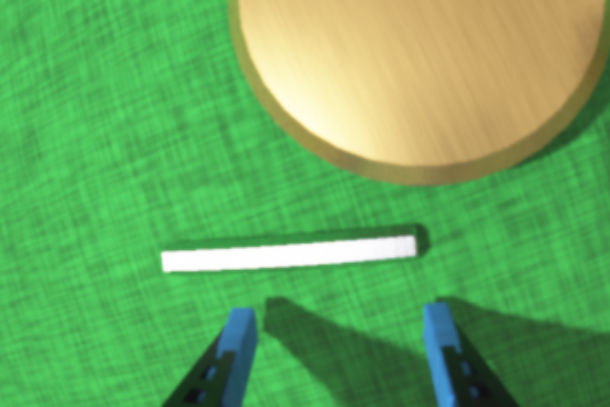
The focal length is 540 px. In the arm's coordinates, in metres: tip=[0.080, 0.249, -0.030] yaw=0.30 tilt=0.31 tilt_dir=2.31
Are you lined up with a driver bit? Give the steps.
Driver bit: pixel (292, 253)
Where the gripper would land: (344, 316)
Gap right in the picture ≈ -0.011 m
Gap up in the picture ≈ 0.018 m
Picture right, in the arm's axes = (cos(yaw), sin(yaw)) = (cos(0.30), sin(0.30)) = (0.955, 0.296)
Picture up, in the arm's axes = (-sin(yaw), cos(yaw)) = (-0.296, 0.955)
Move = gap right × picture right + gap up × picture up = -0.011 × (0.955, 0.296) + 0.018 × (-0.296, 0.955) = (-0.016, 0.014) m
Target = tip + move = (0.080, 0.249) + (-0.016, 0.014) = (0.064, 0.263) m
Length of the move = √((-0.016)² + 0.014²) = 0.021 m
Lined up (within 0.02 m)? 0.021 ≥ 0.02, so no
